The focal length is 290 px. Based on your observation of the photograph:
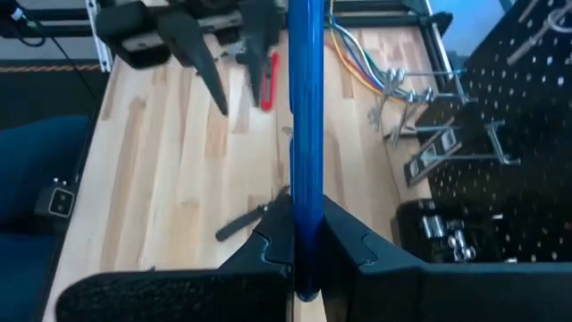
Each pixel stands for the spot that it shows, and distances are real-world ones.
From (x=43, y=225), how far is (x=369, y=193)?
1.917ft

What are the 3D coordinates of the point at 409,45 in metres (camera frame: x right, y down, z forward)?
(0.294, -0.269, 0.680)

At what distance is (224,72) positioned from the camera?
65.0 cm

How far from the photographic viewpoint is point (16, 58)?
1614 millimetres

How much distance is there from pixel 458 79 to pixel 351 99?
0.228 meters

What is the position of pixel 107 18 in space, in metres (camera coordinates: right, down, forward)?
(-0.135, -0.108, 0.221)

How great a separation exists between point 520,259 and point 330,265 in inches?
14.13

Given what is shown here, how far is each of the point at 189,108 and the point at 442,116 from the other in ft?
1.572

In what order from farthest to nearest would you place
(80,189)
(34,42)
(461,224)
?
(34,42)
(80,189)
(461,224)

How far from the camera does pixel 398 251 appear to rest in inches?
2.56

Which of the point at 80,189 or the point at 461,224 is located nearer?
the point at 461,224

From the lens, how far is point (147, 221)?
51.7 centimetres

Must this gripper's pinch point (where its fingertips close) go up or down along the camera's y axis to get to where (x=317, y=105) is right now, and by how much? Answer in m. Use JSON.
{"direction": "up", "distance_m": 0.033}

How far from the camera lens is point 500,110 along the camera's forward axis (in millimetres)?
345

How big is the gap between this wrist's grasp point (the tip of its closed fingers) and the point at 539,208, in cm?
31.5

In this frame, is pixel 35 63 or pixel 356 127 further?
pixel 35 63

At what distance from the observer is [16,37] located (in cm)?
68.7

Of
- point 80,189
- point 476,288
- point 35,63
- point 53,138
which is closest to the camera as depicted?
point 476,288

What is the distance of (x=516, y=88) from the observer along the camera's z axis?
12.70 inches

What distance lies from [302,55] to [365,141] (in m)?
0.524

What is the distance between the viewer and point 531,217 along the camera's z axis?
0.305 metres

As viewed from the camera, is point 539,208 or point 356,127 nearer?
point 539,208

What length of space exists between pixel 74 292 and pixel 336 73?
2.171ft

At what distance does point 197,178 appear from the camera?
55.0 cm

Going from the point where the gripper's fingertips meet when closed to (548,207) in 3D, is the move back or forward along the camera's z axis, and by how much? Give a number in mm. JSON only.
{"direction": "forward", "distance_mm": 178}

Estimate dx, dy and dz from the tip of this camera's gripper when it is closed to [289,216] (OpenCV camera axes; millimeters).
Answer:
(-9, -2, -23)

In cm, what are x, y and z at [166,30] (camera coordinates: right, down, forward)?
(-9.0, -9.9, 22.2)
